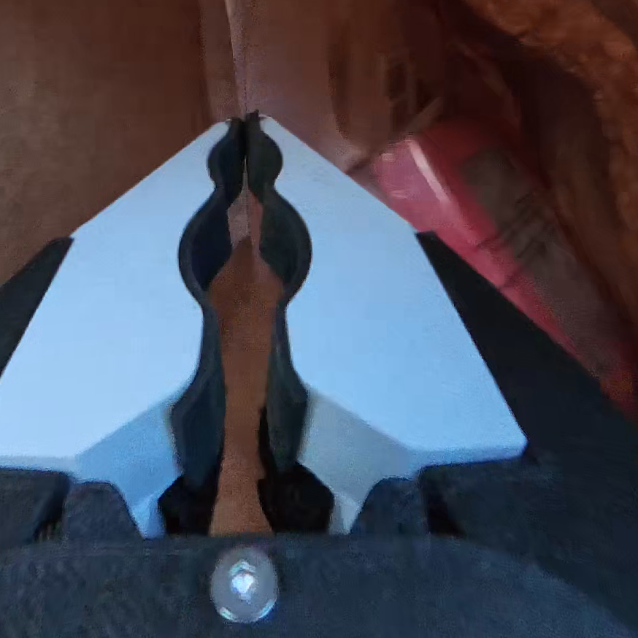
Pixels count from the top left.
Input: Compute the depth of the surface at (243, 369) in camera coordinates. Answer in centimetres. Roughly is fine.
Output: 21 cm from the camera.
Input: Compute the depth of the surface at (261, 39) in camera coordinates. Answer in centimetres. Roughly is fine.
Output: 16 cm from the camera.
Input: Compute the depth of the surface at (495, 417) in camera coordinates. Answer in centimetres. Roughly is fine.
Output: 8 cm from the camera.
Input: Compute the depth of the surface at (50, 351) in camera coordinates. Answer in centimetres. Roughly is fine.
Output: 8 cm from the camera.
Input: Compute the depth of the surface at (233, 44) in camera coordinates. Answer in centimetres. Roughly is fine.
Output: 16 cm from the camera.
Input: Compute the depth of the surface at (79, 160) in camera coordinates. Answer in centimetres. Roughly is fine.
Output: 13 cm from the camera.
